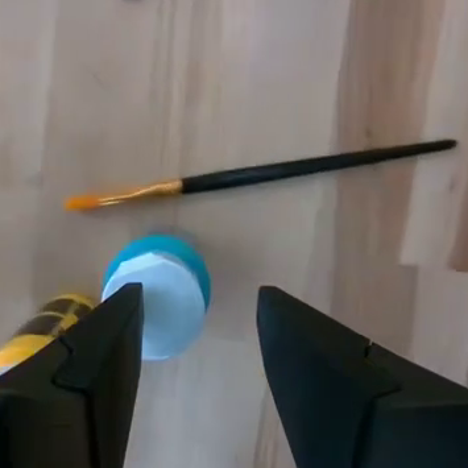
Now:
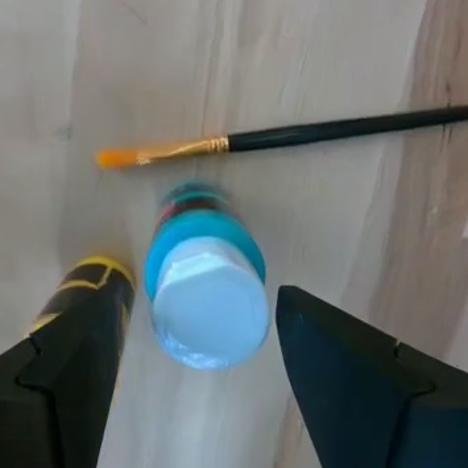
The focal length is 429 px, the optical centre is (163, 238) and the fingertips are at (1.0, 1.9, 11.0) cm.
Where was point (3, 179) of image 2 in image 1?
out of view
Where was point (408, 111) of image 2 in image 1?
[337, 154]
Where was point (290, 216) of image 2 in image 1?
[243, 250]
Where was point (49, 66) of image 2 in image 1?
[23, 125]
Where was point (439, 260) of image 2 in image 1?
[381, 285]
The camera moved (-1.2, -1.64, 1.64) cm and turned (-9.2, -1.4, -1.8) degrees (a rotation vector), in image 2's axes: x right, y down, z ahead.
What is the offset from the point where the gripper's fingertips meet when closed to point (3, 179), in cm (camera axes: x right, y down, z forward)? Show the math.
In image 1: out of view, so can't triangulate
Depth ≈ 18.9 cm
Right of the camera = (x − centre x) × depth ÷ focal length = (3 − 163) × 18.9 ÷ 429 = -7.0 cm
Down from the camera = (y − centre y) × depth ÷ focal length = (179 − 238) × 18.9 ÷ 429 = -2.6 cm
Offset = (right, down, depth) − fingertips = (-7.0, -2.6, 18.9) − (1.0, 1.9, 11.0) = (-8.0, -4.5, 7.9) cm
Between the fingers? no
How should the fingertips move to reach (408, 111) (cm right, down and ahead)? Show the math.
In image 1: (337, 154)
Lens distortion: small
Corrected for the turn = (337, 154) rotated by (9.2, 1.4, 1.8) degrees = (361, 84)
Parallax in x = 361 − 408 = -47 px
Pixels from centre = 361 − 163 = 198 px
Depth = (focal length × move right − pixels from centre × move ahead) ÷ parallax = (429 × (-1.2) − 198 × 1.64) ÷ (-47) = (-514.8 − 324.72) ÷ (-47) = -839.52 ÷ (-47) = 17.9 cm
Right of the camera = (x − centre x) × depth ÷ focal length = (408 − 163) × 17.9 ÷ 429 = 10.2 cm
Down from the camera = (y − centre y) × depth ÷ focal length = (111 − 238) × 17.9 ÷ 429 = -5.3 cm
Offset = (right, down, depth) − fingertips = (10.2, -5.3, 17.9) − (1.0, 1.9, 11.0) = (9.2, -7.2, 6.9) cm
Between the fingers? no
